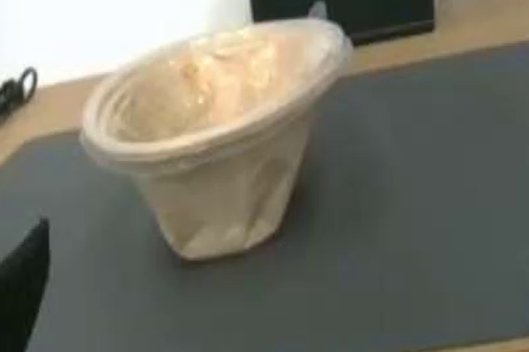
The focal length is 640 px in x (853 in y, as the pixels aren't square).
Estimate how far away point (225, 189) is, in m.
0.317
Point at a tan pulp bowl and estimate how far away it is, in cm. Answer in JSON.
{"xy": [218, 131], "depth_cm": 28.6}
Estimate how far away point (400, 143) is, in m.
0.440
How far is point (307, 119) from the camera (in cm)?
33.0
